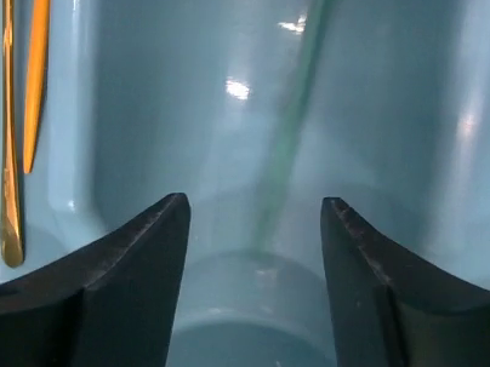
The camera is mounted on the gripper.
Copying the photo's arrangement of the blurred thin green utensil at [307, 59] and the gold spoon at [7, 35] onto a shelf, which side would the blurred thin green utensil at [307, 59] occupy, left or right? Answer: Right
To shift the view from the gold spoon at [7, 35] toward the blurred thin green utensil at [307, 59], should the camera pan left or right? Answer: Right
